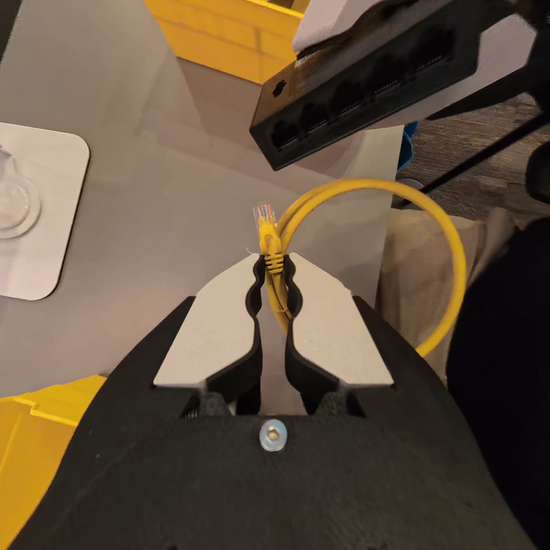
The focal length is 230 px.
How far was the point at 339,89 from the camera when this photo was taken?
89 millimetres

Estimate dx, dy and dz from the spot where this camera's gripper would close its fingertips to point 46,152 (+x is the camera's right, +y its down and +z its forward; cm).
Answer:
(-30.8, -15.4, 16.8)

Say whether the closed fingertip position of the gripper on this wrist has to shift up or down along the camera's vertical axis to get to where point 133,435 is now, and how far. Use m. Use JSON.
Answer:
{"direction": "down", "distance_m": 0.047}

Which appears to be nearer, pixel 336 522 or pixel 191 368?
pixel 336 522

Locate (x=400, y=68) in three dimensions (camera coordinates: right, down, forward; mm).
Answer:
(45, -74, 83)

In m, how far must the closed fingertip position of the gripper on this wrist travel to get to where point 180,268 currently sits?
0.200

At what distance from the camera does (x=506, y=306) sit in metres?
0.241

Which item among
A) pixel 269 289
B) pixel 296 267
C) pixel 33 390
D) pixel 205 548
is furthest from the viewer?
pixel 33 390

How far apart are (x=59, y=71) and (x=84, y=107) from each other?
66mm

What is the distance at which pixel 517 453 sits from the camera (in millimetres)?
205

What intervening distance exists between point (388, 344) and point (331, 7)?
12.7 centimetres

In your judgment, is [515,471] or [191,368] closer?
[191,368]

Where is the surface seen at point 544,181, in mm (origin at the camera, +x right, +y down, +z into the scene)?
(283, -98, 243)

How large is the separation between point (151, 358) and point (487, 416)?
0.317 m

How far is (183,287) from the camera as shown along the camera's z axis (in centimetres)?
29.8

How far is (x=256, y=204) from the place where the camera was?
1.007 feet

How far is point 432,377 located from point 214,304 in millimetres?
74

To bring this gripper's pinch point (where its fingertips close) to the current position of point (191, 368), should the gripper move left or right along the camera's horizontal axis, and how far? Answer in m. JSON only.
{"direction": "left", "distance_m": 0.024}

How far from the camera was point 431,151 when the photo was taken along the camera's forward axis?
1.031 metres

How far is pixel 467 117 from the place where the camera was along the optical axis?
3.447 feet

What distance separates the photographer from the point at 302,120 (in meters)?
0.100

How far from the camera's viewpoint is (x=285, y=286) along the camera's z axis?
0.138 metres

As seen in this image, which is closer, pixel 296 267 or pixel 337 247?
pixel 296 267

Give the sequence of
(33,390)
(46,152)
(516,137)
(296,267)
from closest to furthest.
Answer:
1. (296,267)
2. (33,390)
3. (46,152)
4. (516,137)

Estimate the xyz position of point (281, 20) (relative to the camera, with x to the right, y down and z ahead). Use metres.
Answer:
(0.006, -0.249, 0.226)

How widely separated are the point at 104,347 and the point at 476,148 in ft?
4.902

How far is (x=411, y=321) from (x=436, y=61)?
29.8cm
